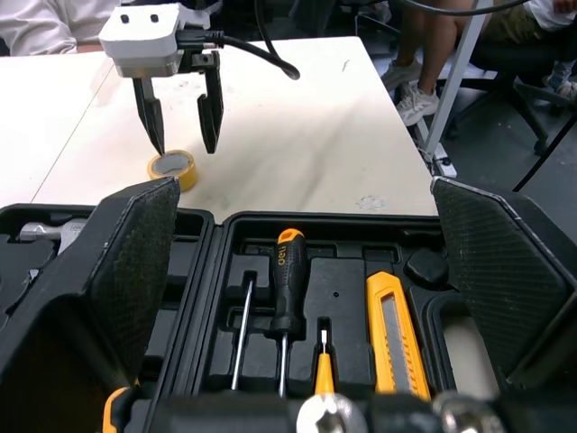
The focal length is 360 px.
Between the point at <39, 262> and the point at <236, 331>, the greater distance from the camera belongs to the point at <39, 262>.
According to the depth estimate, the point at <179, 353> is 8.3 in from the camera.
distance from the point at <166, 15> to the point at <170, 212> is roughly 7.7 in
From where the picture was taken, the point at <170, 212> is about 3.7 in away.
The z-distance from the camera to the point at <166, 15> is 9.0 in.
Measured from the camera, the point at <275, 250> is 10.5 in away.
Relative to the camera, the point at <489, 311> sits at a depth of 2.9 in.
